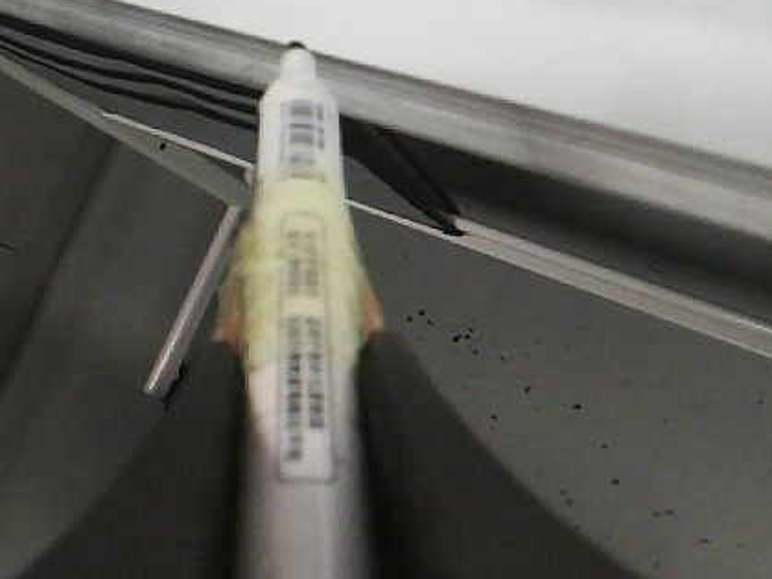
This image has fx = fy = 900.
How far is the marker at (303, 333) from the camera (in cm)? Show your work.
True size ≈ 2.0 cm
Endpoints: (216, 333), (371, 333)
Size in the image = 371 - 216 = 155 px
Distance from the camera = focal length * true size / size in the image = 900 * 2.0 / 155 = 11.6 cm
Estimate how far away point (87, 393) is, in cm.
131.0
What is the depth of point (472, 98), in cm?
26.3
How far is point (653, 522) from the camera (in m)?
0.917
